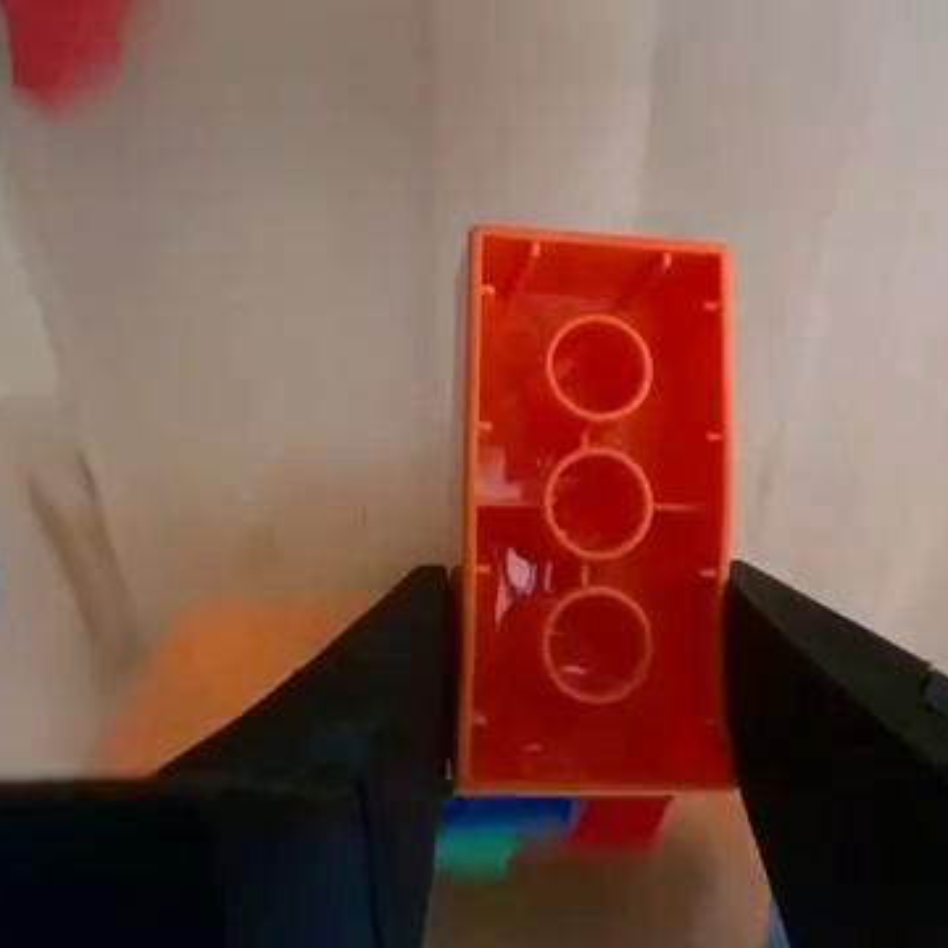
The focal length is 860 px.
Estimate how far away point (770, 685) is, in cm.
8.5
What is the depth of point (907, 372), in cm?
23.0
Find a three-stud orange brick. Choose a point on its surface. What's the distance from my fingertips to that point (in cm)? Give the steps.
Where the fingertips would meet: at (576, 619), depth: about 10.9 cm
Three-stud orange brick: at (593, 501), depth: about 9.9 cm
Ahead = object depth - fingertip depth = 9.9 - 10.9 = -1.0 cm
Right of the fingertips: about 0.1 cm
Down from the fingertips: about -1.5 cm
Total distance = sqrt(ahead^2 + right^2 + down^2) = sqrt((-1.0)^2 + 0.1^2 + (-1.5)^2) = 1.8 cm
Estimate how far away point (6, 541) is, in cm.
23.8
